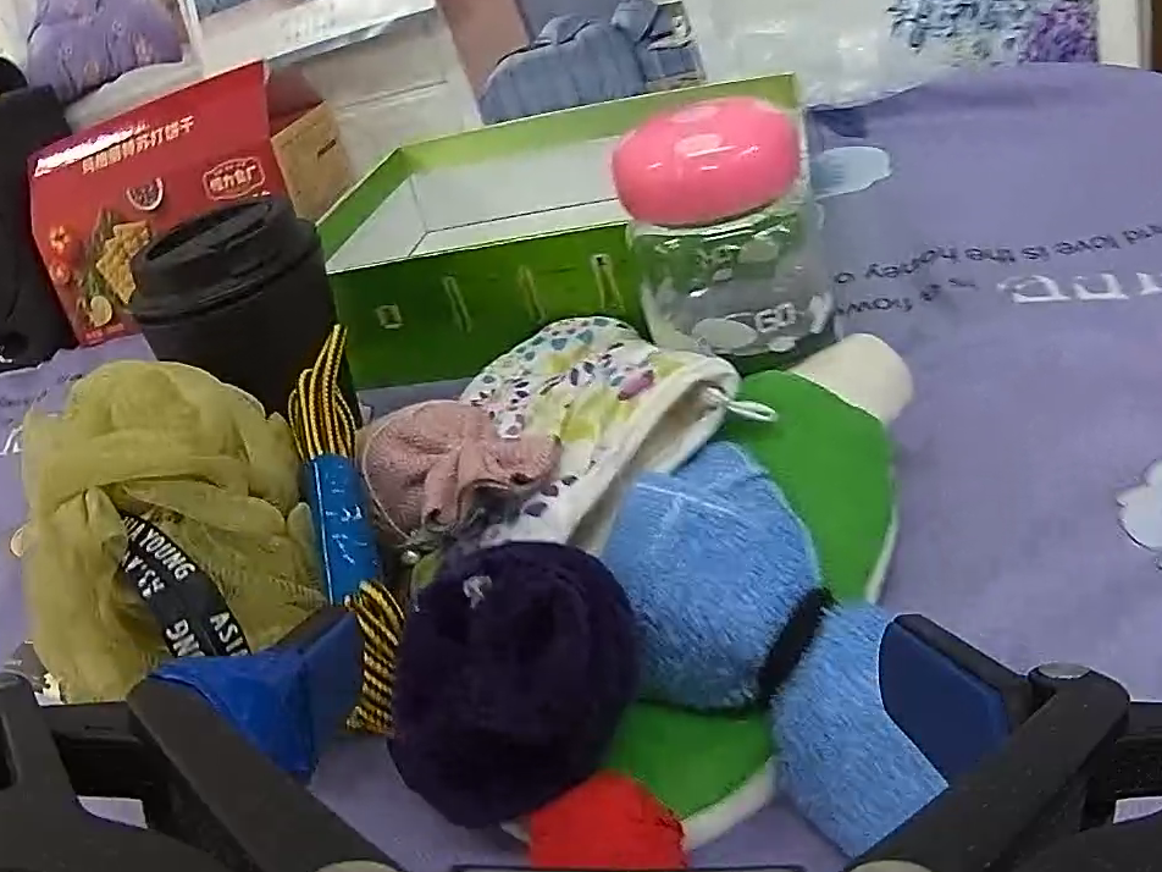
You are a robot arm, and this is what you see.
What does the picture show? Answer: A gripper's view of assorted soft items, boxes, a cup and a jar crowded together on a purple cloth.
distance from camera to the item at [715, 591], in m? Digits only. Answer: 0.21
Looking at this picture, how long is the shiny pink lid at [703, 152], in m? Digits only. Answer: 0.06
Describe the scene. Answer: A gripper with blue pads reaches over a cluttered surface covered in a purple cloth with printed text. In front of it are soft items, including a fluffy dark purple ball, a fuzzy blue item, a yellow-green mesh pouf and a bundle of striped cord. Behind them stand a black cup, a red cracker box, an open green box and a clear jar with a pink lid.
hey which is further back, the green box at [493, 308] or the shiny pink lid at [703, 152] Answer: green box
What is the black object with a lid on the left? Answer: A disposable coffee cup
